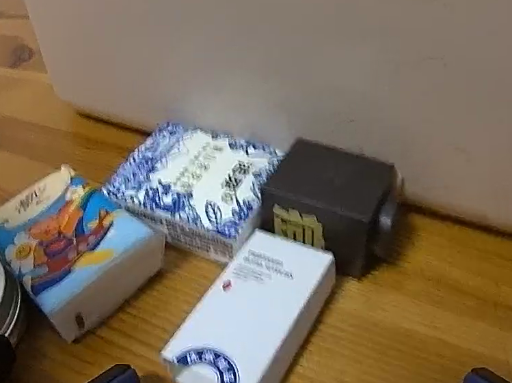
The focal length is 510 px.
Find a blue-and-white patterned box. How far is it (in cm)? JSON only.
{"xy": [193, 182], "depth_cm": 18.4}
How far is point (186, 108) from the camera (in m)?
0.202
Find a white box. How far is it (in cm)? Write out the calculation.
Position in the image: (234, 348)
Edges: (206, 292), (301, 343)
Span in pixels = sqrt((301 - 206)^2 + (343 - 292)^2) = 108 px
True span ≈ 3.4 cm
Depth = focal length * true span / span in pixels = 510 * 3.4 / 108 = 16.1 cm
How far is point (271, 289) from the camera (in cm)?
16.2
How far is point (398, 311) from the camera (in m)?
0.175
